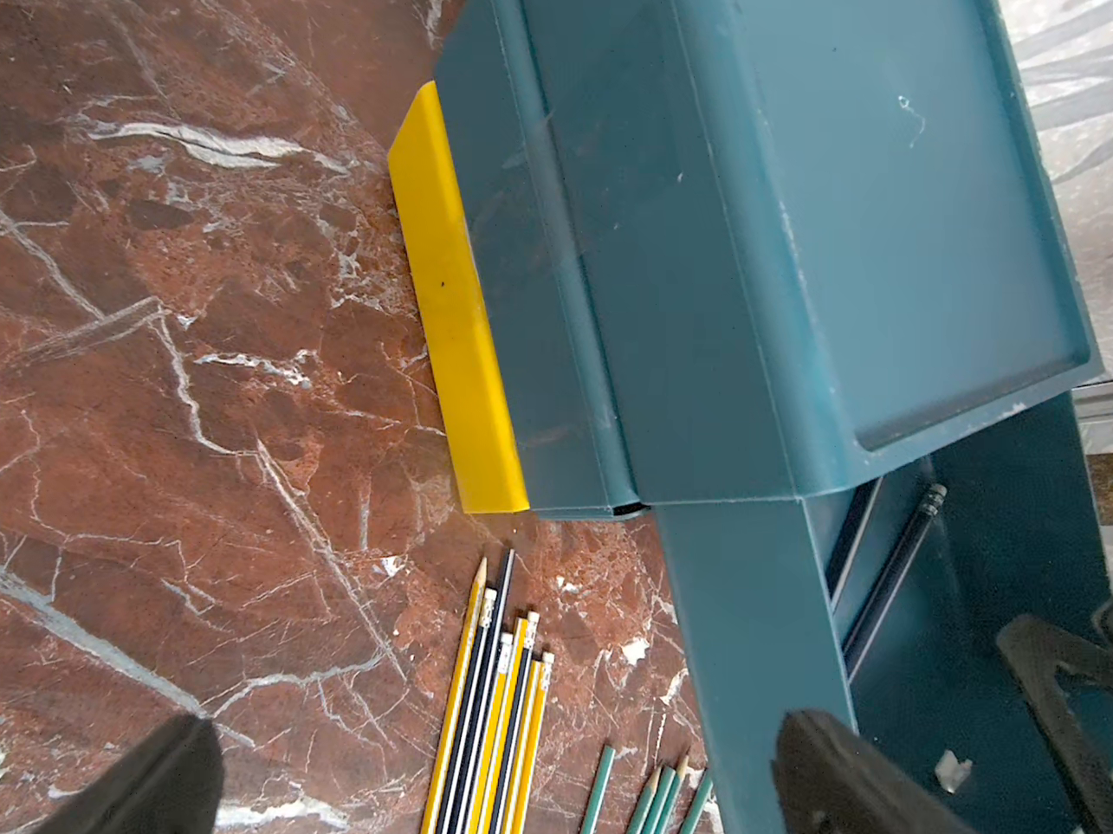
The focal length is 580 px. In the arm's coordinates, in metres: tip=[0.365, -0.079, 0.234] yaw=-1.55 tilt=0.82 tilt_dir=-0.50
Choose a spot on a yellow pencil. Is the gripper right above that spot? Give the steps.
Yellow pencil: at (479, 583)
Spot straight below the gripper: (283, 618)
Gap right in the image ≈ 0.104 m
Gap up in the image ≈ 0.013 m
Image right, in the arm's axes = (cos(yaw), sin(yaw)) = (cos(-1.55), sin(-1.55)) = (0.021, -1.000)
Image up, in the arm's axes = (-sin(yaw), cos(yaw)) = (1.000, 0.021)
Move = gap right · image right + gap up · image up = 0.104 · (0.021, -1.000) + 0.013 · (1.000, 0.021) = (0.015, -0.104) m
Target = tip + move = (0.365, -0.079) + (0.015, -0.104) = (0.380, -0.183) m
Distance to move = √(0.015² + (-0.104)²) = 0.105 m
Lined up (within 0.02 m)? 0.105 ≥ 0.02, so no
